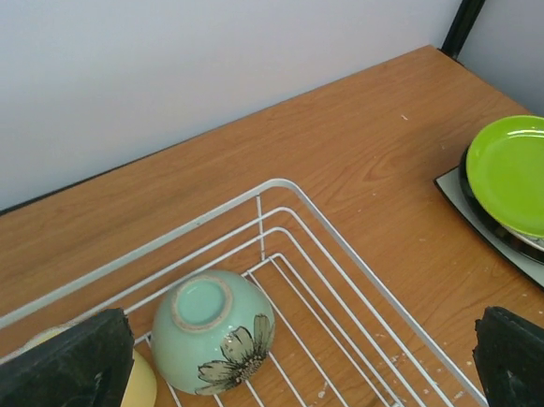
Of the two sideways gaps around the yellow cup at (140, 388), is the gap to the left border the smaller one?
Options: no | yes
yes
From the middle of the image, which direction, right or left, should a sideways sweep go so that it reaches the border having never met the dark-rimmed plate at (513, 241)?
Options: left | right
left
